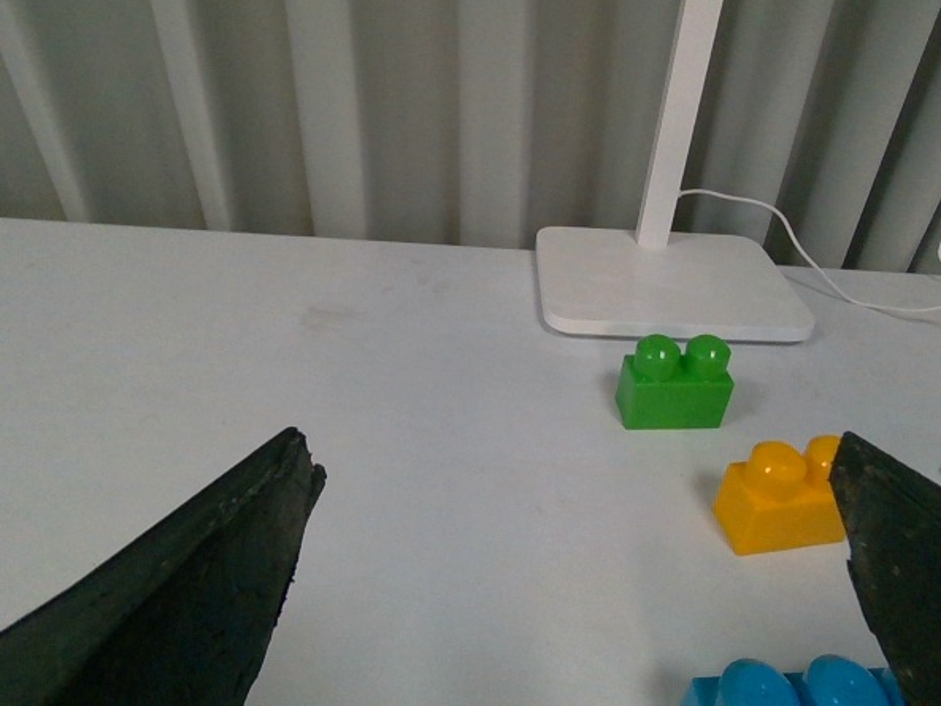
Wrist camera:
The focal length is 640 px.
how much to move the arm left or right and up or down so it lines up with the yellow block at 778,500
To face the yellow block at 778,500 head-on, the hand should translate 12.4 centimeters right and 15.9 centimeters down.

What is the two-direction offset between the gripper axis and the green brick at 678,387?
In gripper coordinates, pointing the fingers straight at the green brick at 678,387 calls for a shift of 9.5 centimeters right and 15.5 centimeters down.

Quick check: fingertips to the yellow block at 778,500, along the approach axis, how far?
The fingertips would draw level with the yellow block at 778,500 after a forward move of 14.9 centimeters.

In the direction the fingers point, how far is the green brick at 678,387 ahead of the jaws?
The approach depth from the fingertips to the green brick at 678,387 is about 24.0 centimeters.

